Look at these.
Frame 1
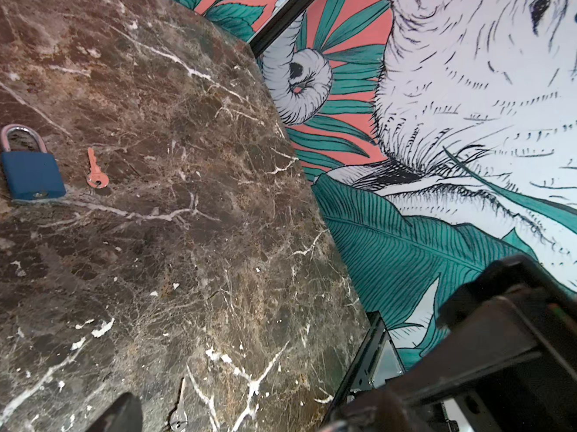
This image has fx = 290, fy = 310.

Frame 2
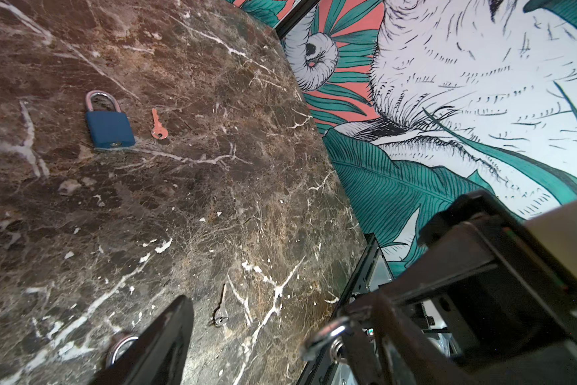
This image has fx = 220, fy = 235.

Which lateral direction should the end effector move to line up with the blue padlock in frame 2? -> left
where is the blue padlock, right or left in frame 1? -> left
